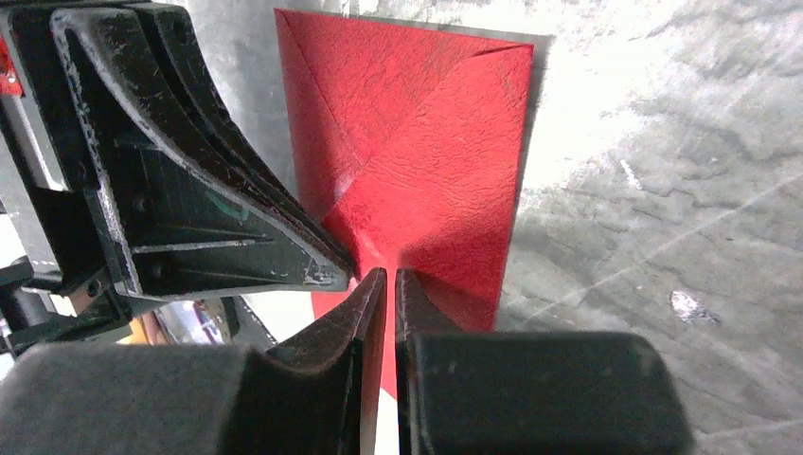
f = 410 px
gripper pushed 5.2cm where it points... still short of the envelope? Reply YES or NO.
NO.
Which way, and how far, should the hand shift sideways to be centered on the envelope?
Right 0.5cm.
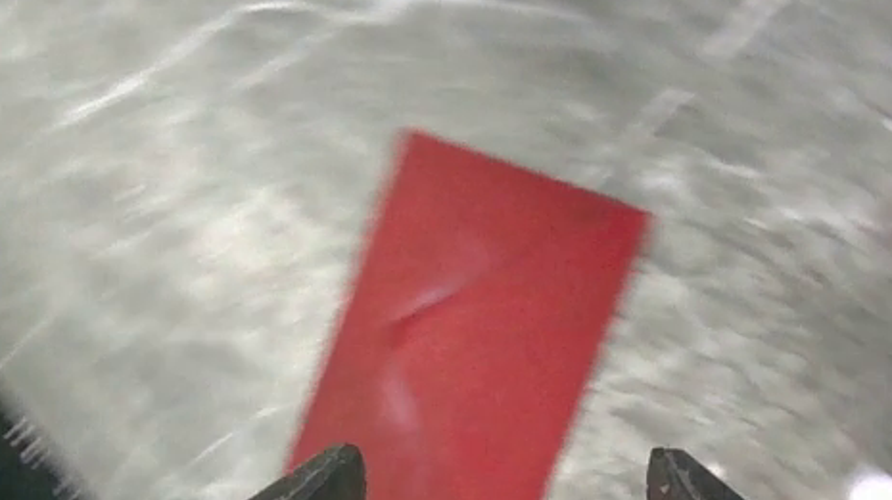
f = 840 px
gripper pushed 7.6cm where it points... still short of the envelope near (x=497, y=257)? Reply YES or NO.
YES.
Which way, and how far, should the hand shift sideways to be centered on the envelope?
Left 1.2cm.
